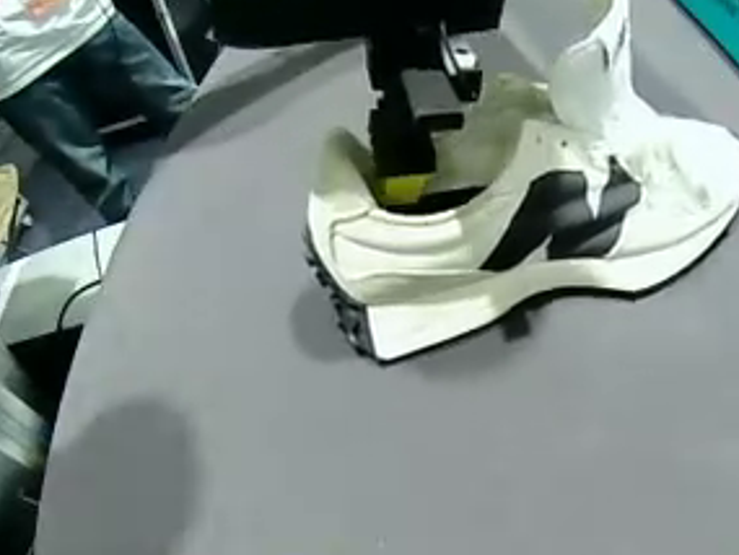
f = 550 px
Query: How distant is the surface at (296, 278) from the surface at (187, 354)?
Result: about 91 mm
Query: For this image, determine the depth of the surface at (141, 364).
Result: about 371 mm
Query: Of the two, the surface at (66, 501) and the surface at (351, 486), which is closest to the camera?
Result: the surface at (351, 486)
Query: Camera-to-surface at (187, 354) range?
Result: about 363 mm
